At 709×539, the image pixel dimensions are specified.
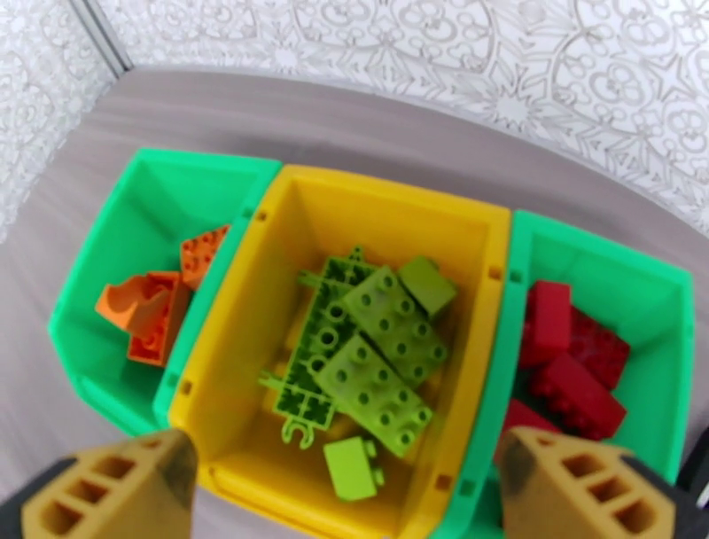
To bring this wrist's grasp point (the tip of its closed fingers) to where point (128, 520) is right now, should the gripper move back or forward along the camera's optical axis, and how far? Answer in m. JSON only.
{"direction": "back", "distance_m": 0.039}

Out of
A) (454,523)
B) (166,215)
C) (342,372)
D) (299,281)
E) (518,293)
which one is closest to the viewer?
(454,523)

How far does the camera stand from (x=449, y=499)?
4.53 inches

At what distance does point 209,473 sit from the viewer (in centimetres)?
15.6

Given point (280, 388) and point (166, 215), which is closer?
point (280, 388)

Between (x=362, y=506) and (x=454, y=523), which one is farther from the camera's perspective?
(x=362, y=506)

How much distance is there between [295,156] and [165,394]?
0.22 meters

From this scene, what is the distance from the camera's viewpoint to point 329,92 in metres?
0.32

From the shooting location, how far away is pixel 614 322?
18.4 cm

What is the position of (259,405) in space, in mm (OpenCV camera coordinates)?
(-56, 80, 208)

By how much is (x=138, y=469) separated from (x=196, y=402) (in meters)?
0.09

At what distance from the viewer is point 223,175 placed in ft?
0.66

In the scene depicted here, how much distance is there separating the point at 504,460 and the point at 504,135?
0.27 metres

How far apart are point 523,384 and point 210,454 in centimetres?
18.1

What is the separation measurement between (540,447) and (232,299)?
135mm

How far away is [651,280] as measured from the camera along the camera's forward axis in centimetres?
14.3

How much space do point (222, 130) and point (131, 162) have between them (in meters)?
0.13

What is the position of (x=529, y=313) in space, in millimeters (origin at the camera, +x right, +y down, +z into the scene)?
(83, 19, 157)

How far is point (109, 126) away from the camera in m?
0.37

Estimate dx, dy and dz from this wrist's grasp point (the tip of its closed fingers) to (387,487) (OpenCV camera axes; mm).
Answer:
(18, 71, 91)

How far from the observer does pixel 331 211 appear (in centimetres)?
20.0

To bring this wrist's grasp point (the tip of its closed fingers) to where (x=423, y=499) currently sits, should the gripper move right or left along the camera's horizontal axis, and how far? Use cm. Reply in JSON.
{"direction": "right", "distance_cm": 2.5}

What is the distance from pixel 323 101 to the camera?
0.32 metres

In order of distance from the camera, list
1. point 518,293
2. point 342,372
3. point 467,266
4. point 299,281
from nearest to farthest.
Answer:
point 518,293
point 342,372
point 467,266
point 299,281

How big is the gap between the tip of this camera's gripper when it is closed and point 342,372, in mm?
89

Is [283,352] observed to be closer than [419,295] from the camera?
No

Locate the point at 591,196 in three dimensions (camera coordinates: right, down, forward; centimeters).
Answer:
(19.5, -6.2, 24.7)
